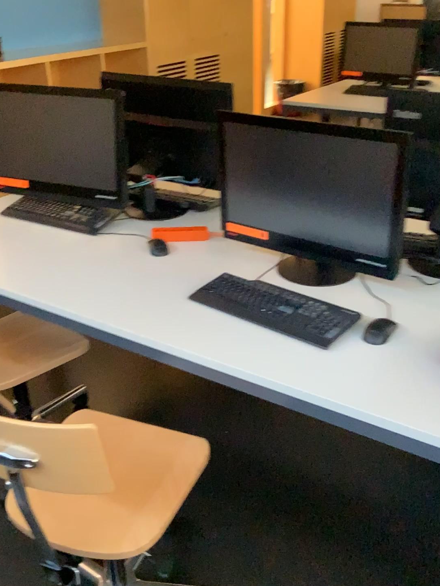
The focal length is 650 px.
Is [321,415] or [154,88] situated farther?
[154,88]

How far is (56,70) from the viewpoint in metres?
4.20

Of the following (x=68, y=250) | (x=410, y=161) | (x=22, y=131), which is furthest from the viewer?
(x=22, y=131)

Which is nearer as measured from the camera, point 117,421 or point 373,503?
point 117,421

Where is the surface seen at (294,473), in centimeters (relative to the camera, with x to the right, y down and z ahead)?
(26, 62, 222)

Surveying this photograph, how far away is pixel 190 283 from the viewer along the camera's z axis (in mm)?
1908

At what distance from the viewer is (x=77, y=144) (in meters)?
2.25

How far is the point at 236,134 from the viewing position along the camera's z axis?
1874 mm

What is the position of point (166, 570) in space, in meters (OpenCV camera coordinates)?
(-0.15, 0.79, 1.84)

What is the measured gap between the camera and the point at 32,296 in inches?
72.9

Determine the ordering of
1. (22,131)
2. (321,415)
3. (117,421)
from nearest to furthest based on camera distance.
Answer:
1. (321,415)
2. (117,421)
3. (22,131)

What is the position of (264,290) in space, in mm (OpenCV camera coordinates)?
(124, -8, 1822)

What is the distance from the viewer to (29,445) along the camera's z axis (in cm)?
117

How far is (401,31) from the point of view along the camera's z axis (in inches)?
178

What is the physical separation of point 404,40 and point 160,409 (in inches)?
131

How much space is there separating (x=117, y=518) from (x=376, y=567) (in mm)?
846

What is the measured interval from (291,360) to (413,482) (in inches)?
36.5

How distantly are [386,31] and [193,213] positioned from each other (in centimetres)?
291

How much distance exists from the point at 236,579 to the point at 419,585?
51 centimetres

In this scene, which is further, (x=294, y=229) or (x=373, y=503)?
(x=373, y=503)

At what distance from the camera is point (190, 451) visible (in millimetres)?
1563

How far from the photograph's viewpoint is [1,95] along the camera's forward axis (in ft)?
7.69

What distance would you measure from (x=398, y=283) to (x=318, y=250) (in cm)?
26
